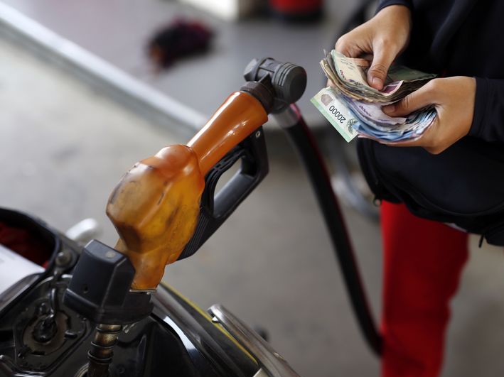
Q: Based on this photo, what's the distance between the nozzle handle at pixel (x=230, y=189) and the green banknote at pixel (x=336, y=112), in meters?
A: 0.168 m
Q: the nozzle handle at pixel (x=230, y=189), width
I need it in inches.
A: 2.2 in
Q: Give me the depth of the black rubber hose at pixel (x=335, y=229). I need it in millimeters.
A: 1422 mm
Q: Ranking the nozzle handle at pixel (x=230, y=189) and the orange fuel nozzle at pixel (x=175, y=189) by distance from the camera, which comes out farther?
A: the nozzle handle
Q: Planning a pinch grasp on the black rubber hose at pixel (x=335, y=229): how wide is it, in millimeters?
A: 25 mm
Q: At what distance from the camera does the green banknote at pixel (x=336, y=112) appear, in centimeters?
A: 110.0 cm
